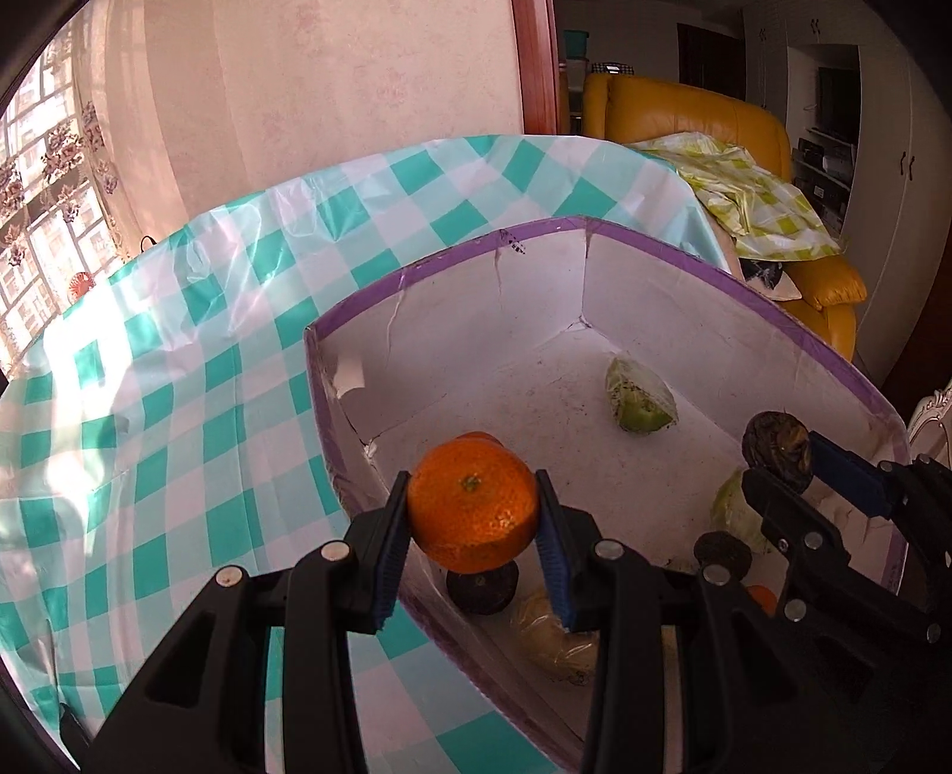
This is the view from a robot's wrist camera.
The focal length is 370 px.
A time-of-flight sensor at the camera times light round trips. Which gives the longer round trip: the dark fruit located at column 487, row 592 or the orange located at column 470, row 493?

the dark fruit

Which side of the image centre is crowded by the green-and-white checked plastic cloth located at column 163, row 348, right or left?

left

